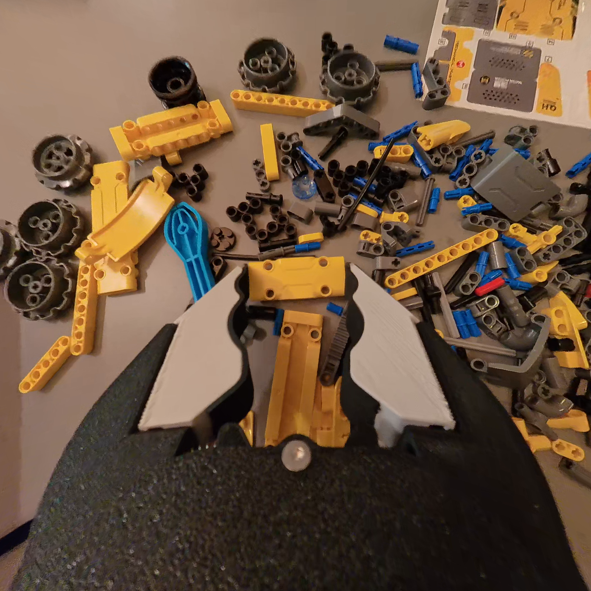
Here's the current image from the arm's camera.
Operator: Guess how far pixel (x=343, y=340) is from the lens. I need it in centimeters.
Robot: 14.4
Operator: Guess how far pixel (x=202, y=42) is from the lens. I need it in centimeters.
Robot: 19.0
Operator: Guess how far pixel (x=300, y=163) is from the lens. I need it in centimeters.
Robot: 16.3
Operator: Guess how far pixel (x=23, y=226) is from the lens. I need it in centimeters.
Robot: 16.3
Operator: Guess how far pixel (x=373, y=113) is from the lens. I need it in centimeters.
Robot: 17.3
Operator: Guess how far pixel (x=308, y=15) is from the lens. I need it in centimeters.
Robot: 18.8
